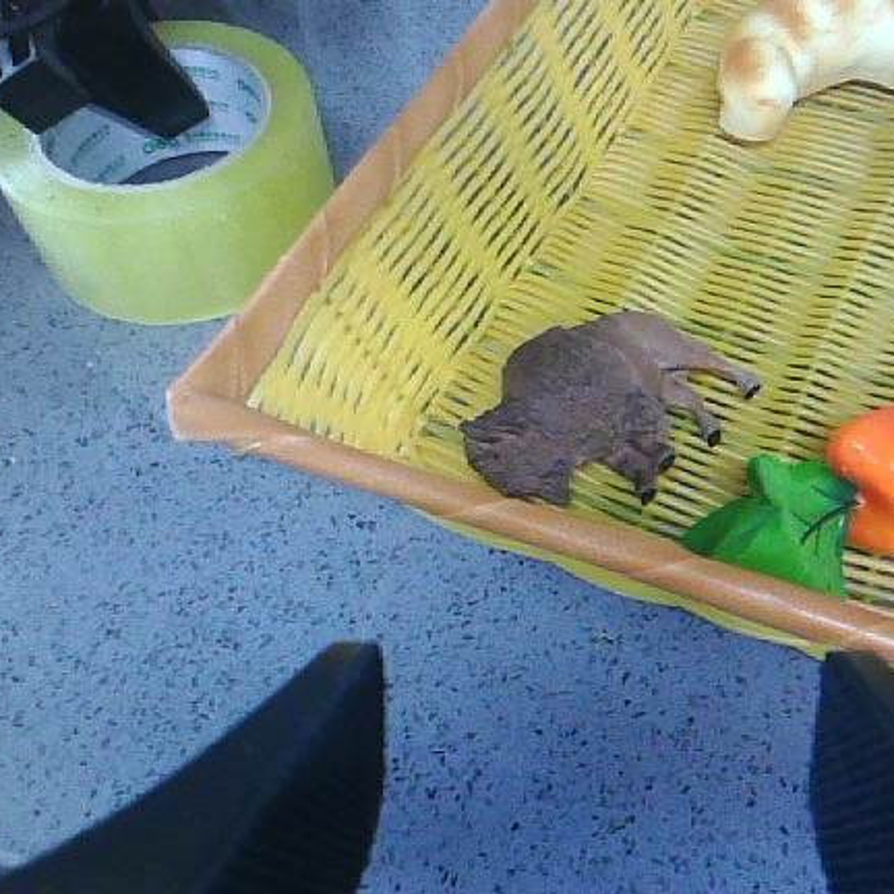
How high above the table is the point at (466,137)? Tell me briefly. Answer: It's 6.3 cm up.
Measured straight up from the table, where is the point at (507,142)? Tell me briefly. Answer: It's 4.9 cm up.
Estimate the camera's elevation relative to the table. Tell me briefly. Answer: It's 27.2 cm up.
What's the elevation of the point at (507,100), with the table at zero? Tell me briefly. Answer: Its height is 5.8 cm.
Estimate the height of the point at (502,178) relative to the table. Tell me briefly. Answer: Its height is 4.2 cm.
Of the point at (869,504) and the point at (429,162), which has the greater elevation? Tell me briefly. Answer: The point at (429,162) is higher.
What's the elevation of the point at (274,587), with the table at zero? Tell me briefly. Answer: Its height is 0.0 cm.
